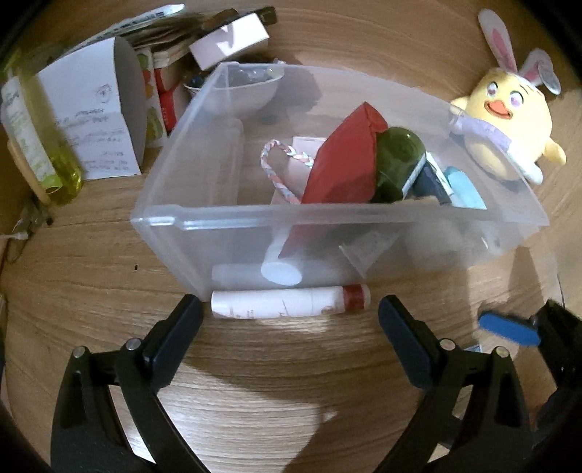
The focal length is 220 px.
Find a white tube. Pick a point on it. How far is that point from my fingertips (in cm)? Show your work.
Where the fingertips would meet: pixel (290, 294), depth ≈ 13.1 cm
White tube: pixel (287, 301), depth ≈ 10.9 cm
Ahead = object depth − fingertip depth = 10.9 − 13.1 = -2.2 cm
Right of the fingertips ≈ -0.2 cm
Down from the fingertips ≈ -0.2 cm
Total distance = √(ahead² + right² + down²) = √((-2.2)² + (-0.2)² + (-0.2)²) = 2.2 cm
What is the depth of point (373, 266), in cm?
10.4
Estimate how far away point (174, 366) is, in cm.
7.0
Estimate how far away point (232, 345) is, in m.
0.106
